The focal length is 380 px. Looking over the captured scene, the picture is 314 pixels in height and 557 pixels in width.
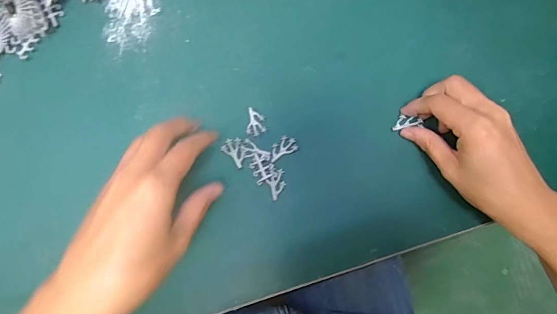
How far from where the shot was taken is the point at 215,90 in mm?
343

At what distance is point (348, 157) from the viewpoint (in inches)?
13.06

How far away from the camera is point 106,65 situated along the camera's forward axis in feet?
1.137

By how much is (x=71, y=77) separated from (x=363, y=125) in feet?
0.869

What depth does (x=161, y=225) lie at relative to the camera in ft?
0.740

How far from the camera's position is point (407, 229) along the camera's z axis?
322 mm

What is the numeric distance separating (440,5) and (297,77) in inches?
6.10

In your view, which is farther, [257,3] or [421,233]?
[257,3]

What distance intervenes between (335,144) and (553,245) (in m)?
0.175

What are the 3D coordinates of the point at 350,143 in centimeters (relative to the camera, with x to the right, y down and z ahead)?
(6.3, -1.2, 33.3)

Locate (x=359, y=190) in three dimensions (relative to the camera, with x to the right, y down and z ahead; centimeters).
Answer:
(6.9, 2.8, 32.8)

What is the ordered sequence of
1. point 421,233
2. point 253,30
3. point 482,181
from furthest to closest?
point 253,30
point 421,233
point 482,181

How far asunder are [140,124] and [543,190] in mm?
324

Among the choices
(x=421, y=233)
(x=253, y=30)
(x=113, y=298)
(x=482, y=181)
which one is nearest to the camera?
(x=113, y=298)

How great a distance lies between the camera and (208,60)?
349mm

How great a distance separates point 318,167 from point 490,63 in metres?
0.187

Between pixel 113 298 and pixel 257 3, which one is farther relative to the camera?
pixel 257 3

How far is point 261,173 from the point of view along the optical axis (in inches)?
12.74

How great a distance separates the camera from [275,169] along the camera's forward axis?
32.5 centimetres

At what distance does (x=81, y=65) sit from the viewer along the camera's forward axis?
34.7 centimetres

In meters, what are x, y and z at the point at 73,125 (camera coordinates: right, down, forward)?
(-0.181, -0.028, 0.341)

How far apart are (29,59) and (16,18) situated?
0.037m

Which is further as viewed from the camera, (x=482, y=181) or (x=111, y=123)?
(x=111, y=123)
